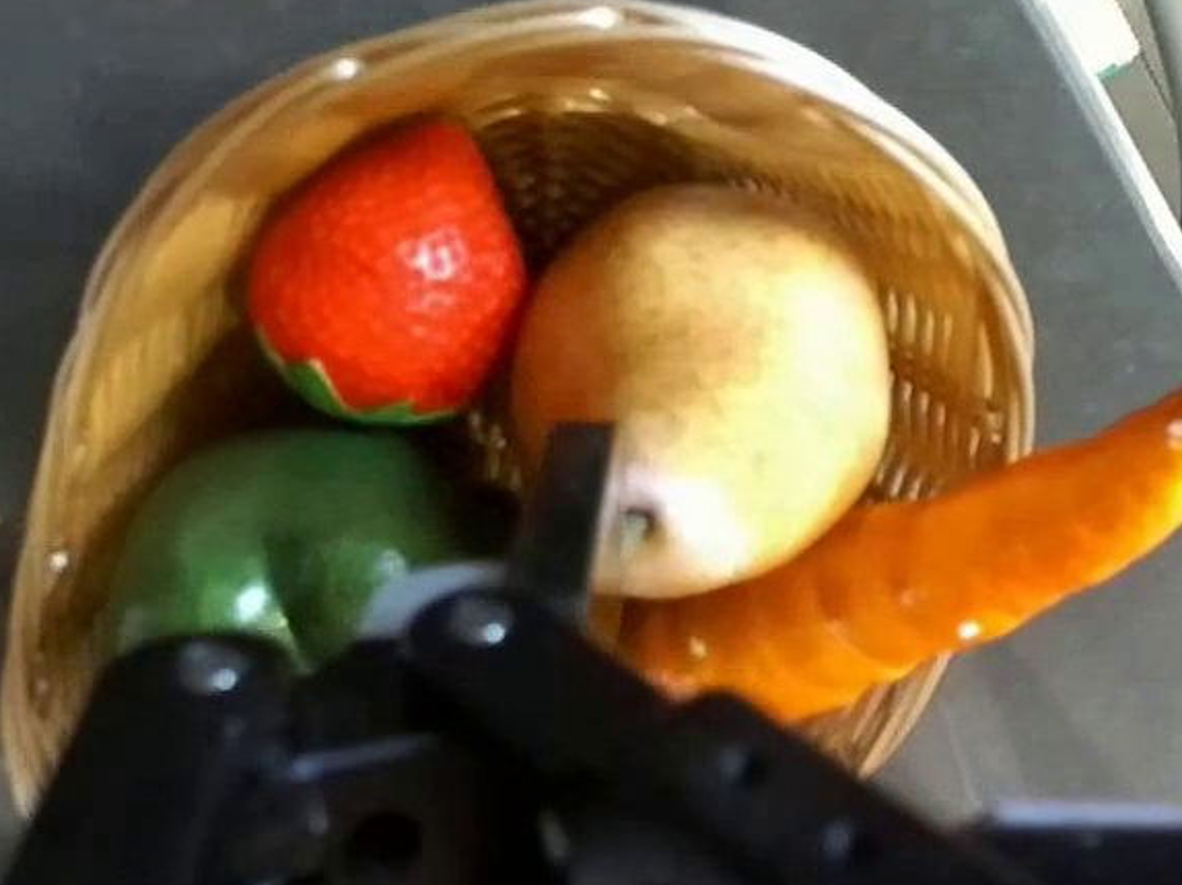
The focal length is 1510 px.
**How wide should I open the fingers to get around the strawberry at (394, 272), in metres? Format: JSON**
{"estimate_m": 0.040}

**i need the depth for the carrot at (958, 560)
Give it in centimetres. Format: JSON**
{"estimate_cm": 22.2}

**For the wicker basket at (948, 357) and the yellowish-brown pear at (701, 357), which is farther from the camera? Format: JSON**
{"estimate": "wicker basket"}

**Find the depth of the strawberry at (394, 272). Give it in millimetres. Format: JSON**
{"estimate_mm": 220}

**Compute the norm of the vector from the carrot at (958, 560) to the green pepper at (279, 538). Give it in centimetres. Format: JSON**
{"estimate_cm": 9.9}

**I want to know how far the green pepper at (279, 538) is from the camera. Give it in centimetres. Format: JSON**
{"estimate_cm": 21.8}

